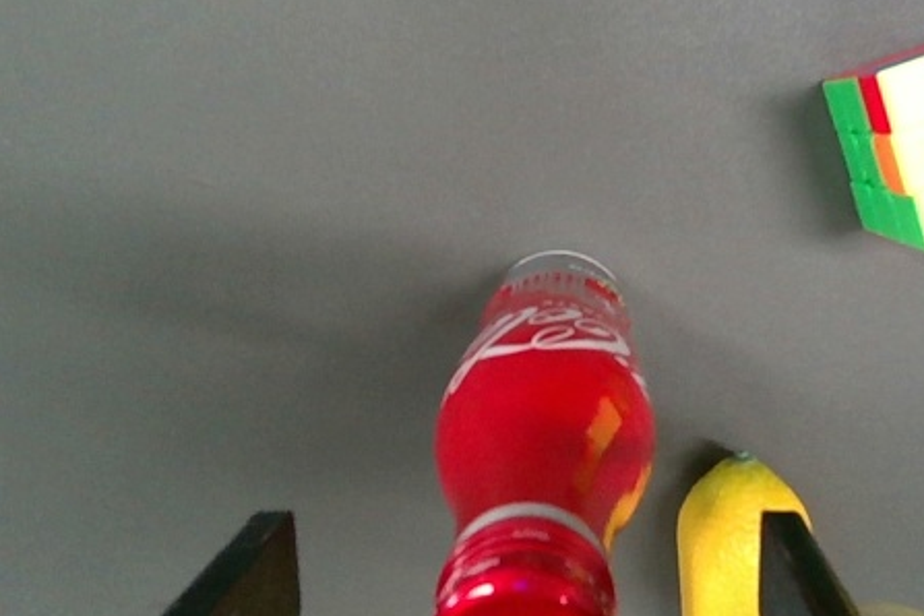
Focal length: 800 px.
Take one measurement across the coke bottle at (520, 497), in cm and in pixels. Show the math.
Real size ≈ 3.8 cm
Opposite edges: (443, 489), (635, 509)
Apparent size = √((635 - 443)² + (509 - 489)²) = 193 px
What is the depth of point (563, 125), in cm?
28.1
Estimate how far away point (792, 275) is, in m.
0.291
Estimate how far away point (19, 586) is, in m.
0.310
